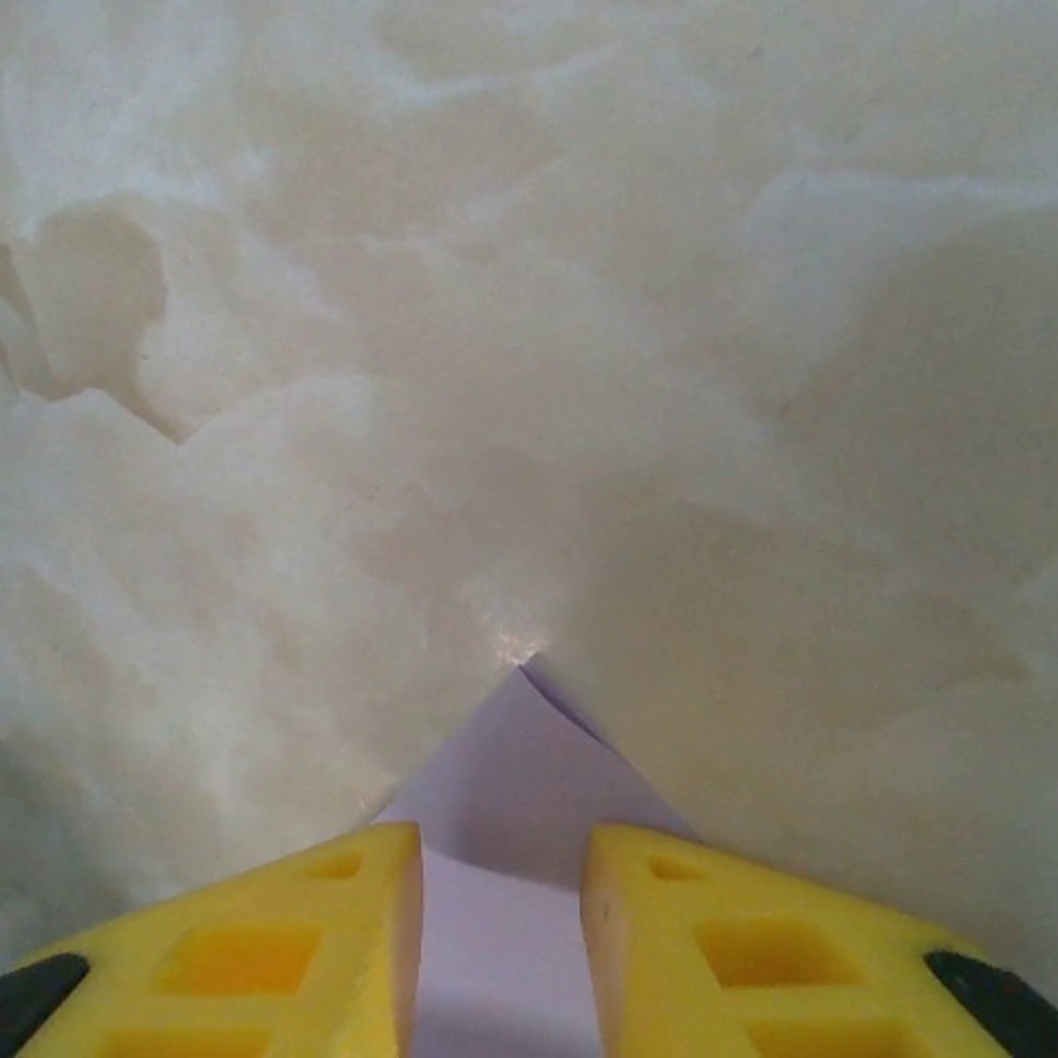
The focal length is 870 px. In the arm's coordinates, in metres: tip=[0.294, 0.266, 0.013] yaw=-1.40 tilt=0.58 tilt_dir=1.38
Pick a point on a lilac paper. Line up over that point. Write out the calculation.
Lilac paper: at (512, 794)
Where the gripper would land: (532, 848)
Gap right in the picture: about -0.003 m
Gap up in the picture: about 0.006 m
Picture right, in the arm's axes = (cos(yaw), sin(yaw)) = (cos(-1.40), sin(-1.40)) = (0.170, -0.985)
Picture up, in the arm's axes = (-sin(yaw), cos(yaw)) = (0.985, 0.170)
Move = gap right * picture right + gap up * picture up = -0.003 * (0.170, -0.985) + 0.006 * (0.985, 0.170) = (0.005, 0.004) m
Goal = tip + move = (0.294, 0.266) + (0.005, 0.004) = (0.299, 0.270) m
Length of the move = sqrt(0.005^2 + 0.004^2) = 0.006 m
Already lined up (within 0.02 m)? 0.006 < 0.02, so yes
